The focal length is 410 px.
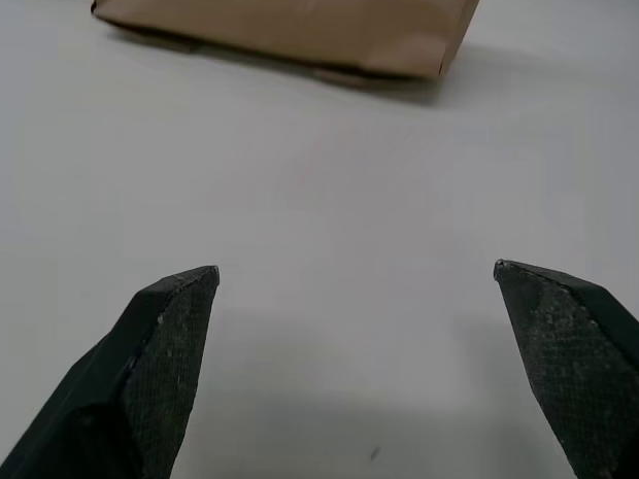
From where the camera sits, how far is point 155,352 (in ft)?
0.219

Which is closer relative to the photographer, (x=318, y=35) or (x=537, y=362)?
(x=537, y=362)

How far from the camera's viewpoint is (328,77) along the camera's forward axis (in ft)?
0.840

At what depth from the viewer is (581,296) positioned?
0.073m

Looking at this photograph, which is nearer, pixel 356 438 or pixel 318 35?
pixel 356 438

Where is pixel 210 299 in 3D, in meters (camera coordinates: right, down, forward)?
(-0.026, 0.015, 0.099)

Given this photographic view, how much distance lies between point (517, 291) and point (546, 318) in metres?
0.012

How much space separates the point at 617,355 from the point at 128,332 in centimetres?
7.8

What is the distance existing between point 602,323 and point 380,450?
63 mm

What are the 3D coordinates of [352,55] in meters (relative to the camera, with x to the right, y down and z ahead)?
(0.019, -0.104, 0.227)

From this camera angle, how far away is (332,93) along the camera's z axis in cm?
25.2

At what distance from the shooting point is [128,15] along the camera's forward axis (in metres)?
0.249

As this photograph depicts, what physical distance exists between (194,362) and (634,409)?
7.8 centimetres

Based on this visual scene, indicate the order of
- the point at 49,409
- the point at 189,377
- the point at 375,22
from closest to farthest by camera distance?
the point at 49,409
the point at 189,377
the point at 375,22

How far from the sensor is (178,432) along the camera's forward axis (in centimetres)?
7.6

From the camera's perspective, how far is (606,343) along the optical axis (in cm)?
6.5

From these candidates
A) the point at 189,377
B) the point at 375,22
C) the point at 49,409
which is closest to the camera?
the point at 49,409

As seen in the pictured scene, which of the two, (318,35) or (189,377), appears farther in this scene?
(318,35)

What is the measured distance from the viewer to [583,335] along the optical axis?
7.0 cm

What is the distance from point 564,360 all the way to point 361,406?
0.054 meters

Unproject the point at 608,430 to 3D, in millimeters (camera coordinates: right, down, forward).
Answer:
(46, 30, 63)

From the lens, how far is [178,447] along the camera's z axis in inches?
2.99
